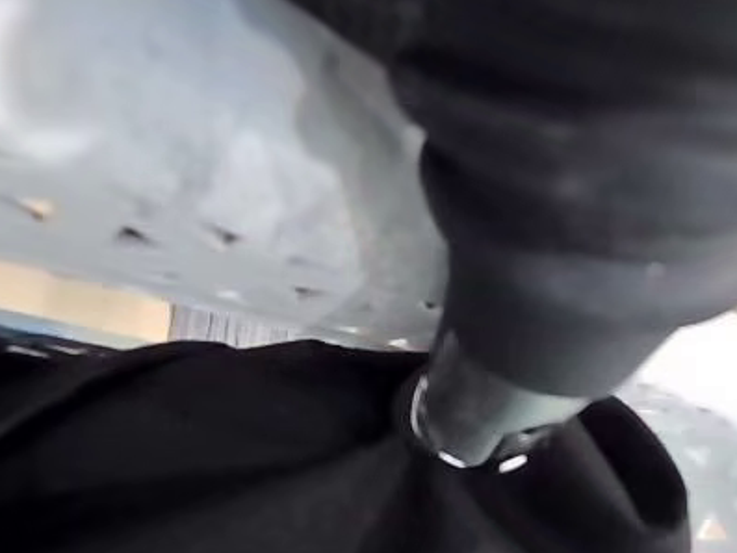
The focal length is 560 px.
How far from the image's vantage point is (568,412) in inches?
3.56

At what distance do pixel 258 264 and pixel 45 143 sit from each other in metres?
0.034

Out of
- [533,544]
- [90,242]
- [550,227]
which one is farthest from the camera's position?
[533,544]

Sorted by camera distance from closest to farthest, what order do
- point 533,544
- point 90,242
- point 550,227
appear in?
1. point 550,227
2. point 90,242
3. point 533,544

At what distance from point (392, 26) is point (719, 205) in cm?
4.1

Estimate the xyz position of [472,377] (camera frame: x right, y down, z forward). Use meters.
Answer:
(0.016, 0.015, 0.084)

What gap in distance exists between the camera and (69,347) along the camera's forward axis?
0.394 ft

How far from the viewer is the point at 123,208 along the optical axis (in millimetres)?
82

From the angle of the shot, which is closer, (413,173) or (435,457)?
(413,173)

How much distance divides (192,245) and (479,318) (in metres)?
0.047

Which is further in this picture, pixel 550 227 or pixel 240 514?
pixel 240 514

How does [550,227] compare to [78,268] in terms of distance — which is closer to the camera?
[550,227]

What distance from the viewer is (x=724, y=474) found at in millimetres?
182

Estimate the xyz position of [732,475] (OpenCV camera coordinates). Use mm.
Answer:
(120, 66, 182)

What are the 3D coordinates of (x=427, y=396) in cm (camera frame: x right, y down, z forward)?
(1.0, 2.1, 9.7)

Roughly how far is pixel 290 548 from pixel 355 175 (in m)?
0.067

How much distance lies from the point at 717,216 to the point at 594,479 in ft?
0.217

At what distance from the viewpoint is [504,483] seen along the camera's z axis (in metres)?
0.109

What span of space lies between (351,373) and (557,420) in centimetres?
4.1

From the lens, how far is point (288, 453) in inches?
4.17

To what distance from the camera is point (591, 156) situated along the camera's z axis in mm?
58

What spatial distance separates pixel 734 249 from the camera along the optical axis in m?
0.071

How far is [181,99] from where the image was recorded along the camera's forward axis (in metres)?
0.073
